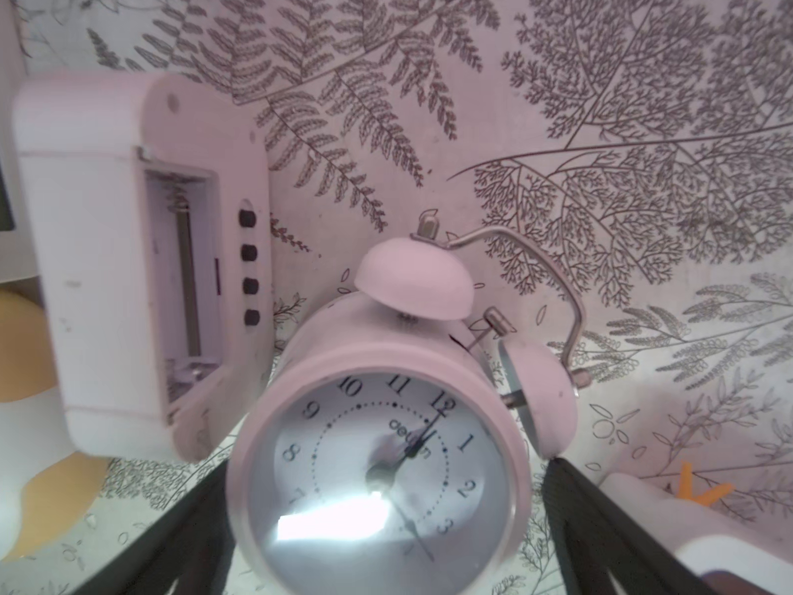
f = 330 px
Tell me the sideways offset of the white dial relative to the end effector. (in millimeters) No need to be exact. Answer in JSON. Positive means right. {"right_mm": -4}
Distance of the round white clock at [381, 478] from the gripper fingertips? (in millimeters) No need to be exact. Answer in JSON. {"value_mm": 9}
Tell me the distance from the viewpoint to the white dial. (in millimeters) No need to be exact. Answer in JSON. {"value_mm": 92}
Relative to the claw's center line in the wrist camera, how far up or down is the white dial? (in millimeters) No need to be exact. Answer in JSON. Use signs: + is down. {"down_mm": 3}
